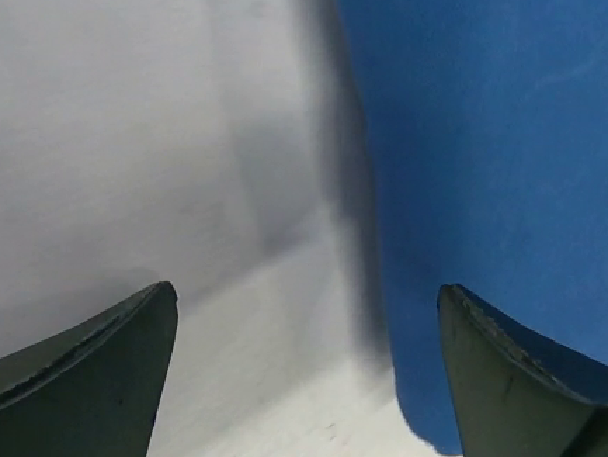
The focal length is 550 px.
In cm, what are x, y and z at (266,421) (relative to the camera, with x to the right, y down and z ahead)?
(-1.3, 6.7, 19.2)

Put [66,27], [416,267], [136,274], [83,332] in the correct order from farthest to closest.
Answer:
[416,267], [136,274], [66,27], [83,332]

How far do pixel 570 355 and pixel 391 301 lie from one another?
0.293ft

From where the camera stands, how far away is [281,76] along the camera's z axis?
0.535ft

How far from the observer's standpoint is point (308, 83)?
0.554 feet

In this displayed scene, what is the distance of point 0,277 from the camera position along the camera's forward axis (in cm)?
13.3

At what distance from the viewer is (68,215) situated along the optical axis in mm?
138

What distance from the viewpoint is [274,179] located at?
0.17 metres

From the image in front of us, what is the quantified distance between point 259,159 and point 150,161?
0.108 ft

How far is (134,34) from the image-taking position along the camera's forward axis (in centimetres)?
13.7

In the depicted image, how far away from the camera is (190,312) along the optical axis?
6.47 inches

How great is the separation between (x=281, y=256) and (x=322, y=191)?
0.03 meters

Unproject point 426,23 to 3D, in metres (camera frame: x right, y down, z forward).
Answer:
(0.033, -0.055, 0.147)

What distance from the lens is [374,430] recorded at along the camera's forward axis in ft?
0.76

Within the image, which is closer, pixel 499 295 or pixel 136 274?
pixel 136 274

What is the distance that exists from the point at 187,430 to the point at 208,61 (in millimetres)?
111

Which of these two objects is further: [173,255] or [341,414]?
[341,414]

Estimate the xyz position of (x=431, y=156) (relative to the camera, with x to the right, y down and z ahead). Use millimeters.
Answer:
(37, -21, 160)

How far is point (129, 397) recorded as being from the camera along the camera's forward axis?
11.6 centimetres

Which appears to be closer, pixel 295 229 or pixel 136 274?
pixel 136 274

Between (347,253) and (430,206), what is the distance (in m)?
0.04

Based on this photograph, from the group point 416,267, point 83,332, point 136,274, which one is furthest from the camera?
point 416,267

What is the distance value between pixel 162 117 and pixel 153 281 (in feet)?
0.15
